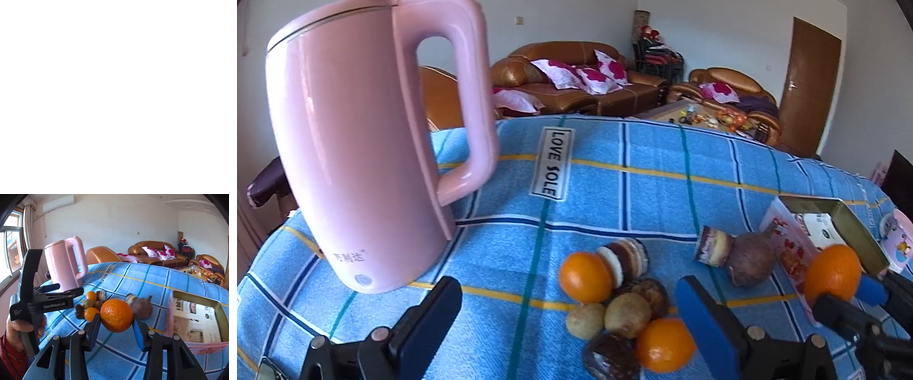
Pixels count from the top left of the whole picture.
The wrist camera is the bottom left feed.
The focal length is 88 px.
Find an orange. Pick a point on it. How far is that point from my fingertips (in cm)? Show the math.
Where the fingertips would meet: pixel (116, 316), depth ~ 12.9 cm
Orange: pixel (116, 315), depth ~ 10.1 cm
Ahead = object depth - fingertip depth = 10.1 - 12.9 = -2.8 cm
Right of the fingertips ~ 0.1 cm
Down from the fingertips ~ -1.0 cm
Total distance = sqrt(ahead**2 + right**2 + down**2) = sqrt((-2.8)**2 + 0.1**2 + (-1.0)**2) = 3.0 cm
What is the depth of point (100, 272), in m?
0.378
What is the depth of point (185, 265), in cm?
220.9
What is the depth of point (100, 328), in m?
0.185
